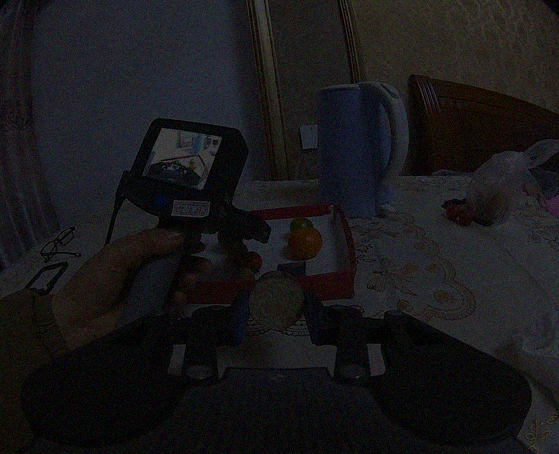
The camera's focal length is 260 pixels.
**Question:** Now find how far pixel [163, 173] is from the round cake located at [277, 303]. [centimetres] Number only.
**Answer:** 12.6

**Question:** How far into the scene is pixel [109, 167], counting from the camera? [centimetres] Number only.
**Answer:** 101.9

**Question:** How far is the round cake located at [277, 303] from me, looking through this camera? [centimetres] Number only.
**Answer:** 12.7

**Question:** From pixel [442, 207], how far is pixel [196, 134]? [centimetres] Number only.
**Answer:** 46.3

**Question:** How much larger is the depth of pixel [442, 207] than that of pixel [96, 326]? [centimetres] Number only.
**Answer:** 28.4

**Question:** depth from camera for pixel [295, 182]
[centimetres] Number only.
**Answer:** 70.0

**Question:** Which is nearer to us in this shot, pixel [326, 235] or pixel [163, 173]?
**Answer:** pixel [163, 173]

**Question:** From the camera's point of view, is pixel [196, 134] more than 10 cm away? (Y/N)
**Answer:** Y

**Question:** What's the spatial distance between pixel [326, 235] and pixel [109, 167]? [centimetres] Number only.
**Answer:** 110.6

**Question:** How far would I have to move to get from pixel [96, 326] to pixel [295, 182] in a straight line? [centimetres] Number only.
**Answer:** 61.4

